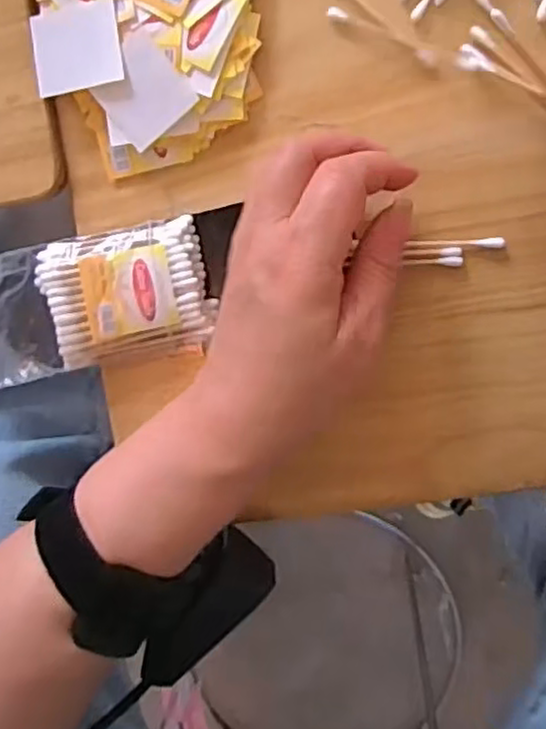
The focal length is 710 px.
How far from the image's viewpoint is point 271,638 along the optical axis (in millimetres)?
1016

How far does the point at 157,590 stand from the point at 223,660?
0.78 m

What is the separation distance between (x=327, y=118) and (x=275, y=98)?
0.086ft

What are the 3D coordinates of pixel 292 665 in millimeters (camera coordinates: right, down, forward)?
(26, 383, 996)

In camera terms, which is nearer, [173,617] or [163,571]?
[163,571]

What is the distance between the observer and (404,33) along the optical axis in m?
0.30

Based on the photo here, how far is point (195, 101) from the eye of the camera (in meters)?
0.31

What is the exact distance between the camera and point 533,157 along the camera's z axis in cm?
30.5

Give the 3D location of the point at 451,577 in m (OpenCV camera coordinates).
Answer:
(0.228, 0.260, 0.946)

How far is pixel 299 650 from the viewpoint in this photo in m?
1.00

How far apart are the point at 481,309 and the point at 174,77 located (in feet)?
0.58

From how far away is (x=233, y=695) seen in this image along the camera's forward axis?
1.02 m

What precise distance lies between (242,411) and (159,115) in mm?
143

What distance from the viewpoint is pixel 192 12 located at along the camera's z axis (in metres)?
0.30

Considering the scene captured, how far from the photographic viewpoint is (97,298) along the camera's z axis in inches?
13.08

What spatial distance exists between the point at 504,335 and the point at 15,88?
0.26 metres

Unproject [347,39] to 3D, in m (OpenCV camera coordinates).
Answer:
(0.034, -0.150, 0.304)

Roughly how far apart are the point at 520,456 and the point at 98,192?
0.24m

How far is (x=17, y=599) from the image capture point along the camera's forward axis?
0.30 m

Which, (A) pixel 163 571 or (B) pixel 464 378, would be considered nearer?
(A) pixel 163 571
